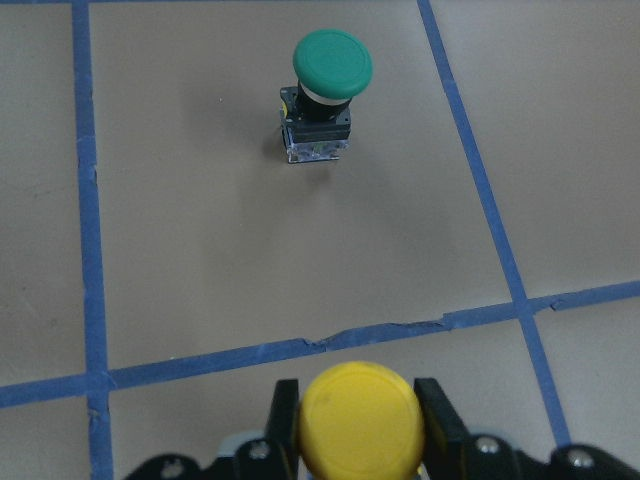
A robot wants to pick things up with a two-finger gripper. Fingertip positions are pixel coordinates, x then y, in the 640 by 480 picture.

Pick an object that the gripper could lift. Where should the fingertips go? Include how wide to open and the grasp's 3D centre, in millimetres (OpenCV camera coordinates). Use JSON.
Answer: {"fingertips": [[267, 80], [378, 114]], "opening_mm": 62, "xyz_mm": [1, -76, 248]}

